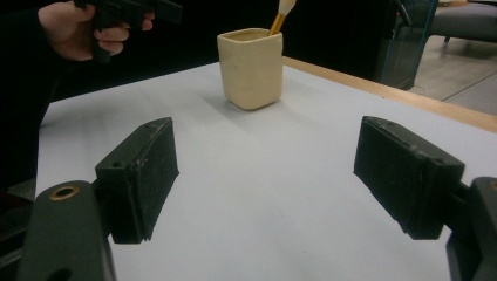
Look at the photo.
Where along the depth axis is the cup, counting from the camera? About 0.359 m
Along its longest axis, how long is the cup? About 0.139 m
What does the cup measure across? About 0.097 m
